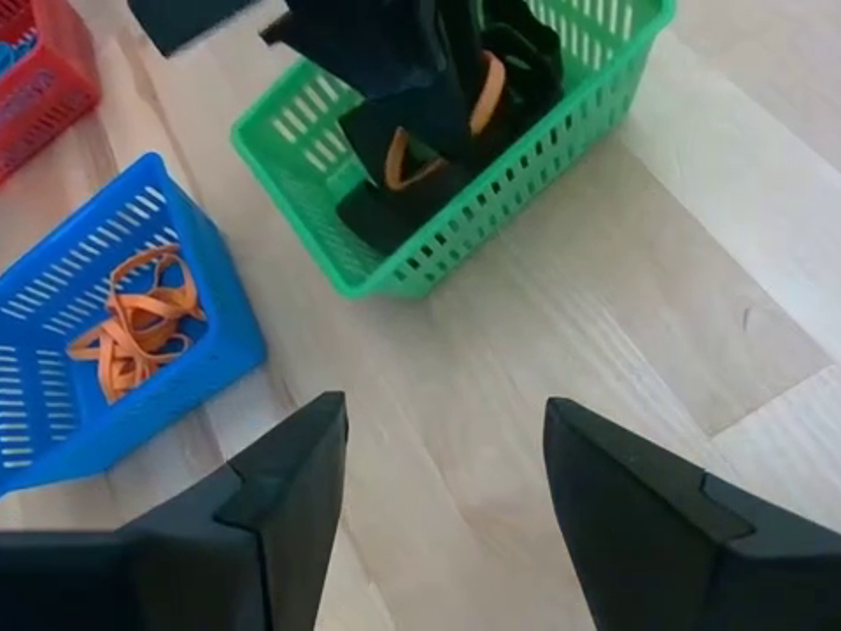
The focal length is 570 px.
(1) If the left and right halves of the photo were swapped, would the part of the green basket seen at x=286, y=137 end up in the left half?
Solution: No.
(2) Of the two upright gridlines in a rule-of-thirds overlay, which one, right or left, is closer to the blue basket seen at x=30, y=375?
Solution: Left.
